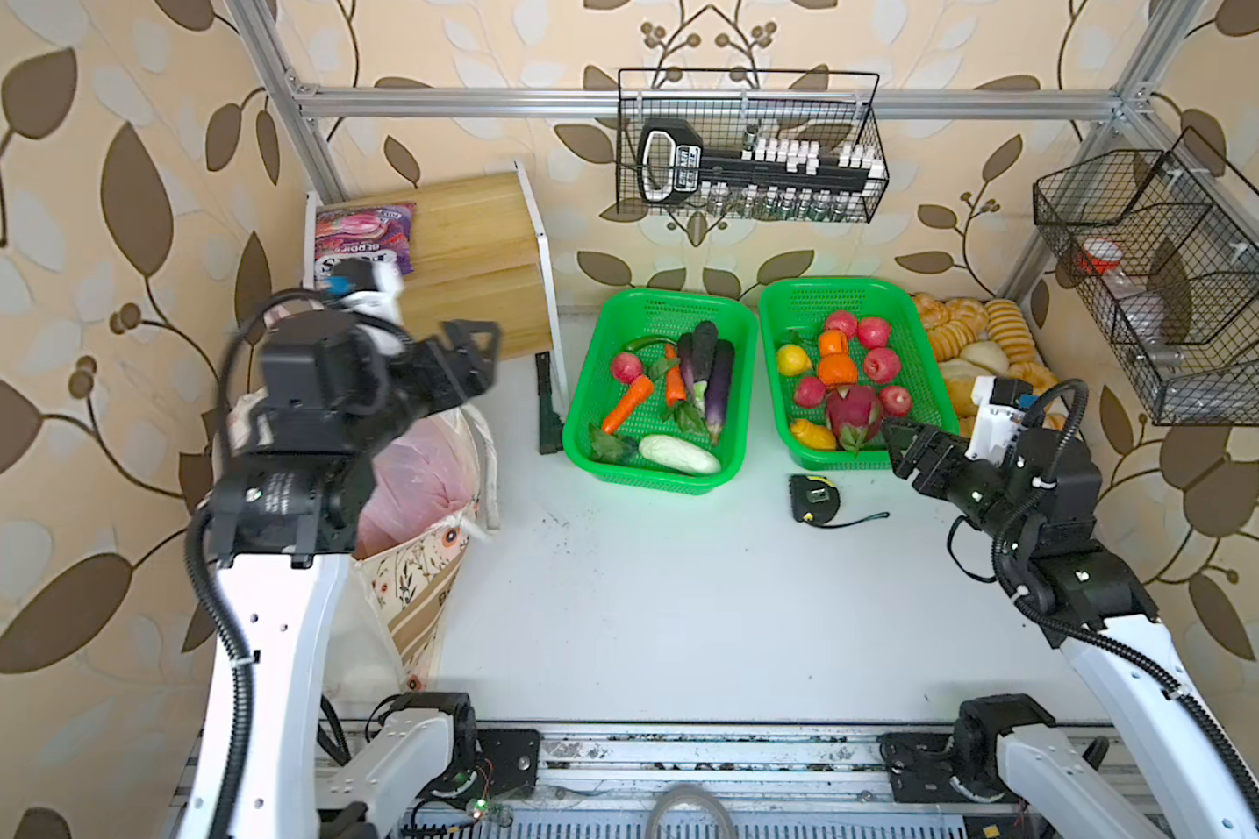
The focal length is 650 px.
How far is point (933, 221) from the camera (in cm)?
111.2
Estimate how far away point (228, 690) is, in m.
0.37
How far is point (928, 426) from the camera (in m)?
0.66
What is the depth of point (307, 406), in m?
0.43
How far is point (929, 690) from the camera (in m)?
0.80
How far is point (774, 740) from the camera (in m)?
0.78
